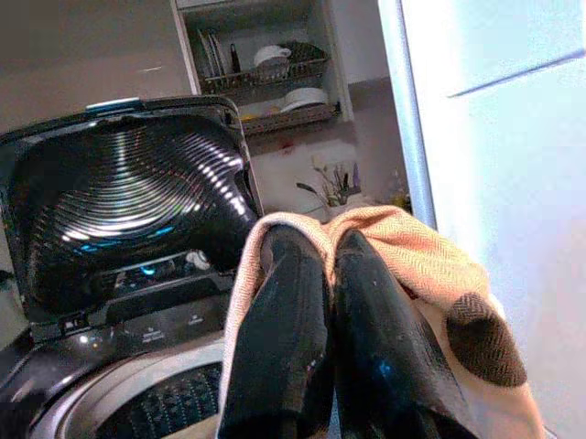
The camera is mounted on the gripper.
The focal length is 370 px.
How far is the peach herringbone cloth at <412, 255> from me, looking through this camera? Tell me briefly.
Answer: I'd say 9.6 centimetres.
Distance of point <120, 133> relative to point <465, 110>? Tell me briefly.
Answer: approx 64.3 centimetres
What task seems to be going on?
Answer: Loading or unloading laundry
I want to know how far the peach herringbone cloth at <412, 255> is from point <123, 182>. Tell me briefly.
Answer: Estimated: 71.6 centimetres.
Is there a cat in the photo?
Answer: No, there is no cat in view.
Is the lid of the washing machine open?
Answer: Yes, it's open.
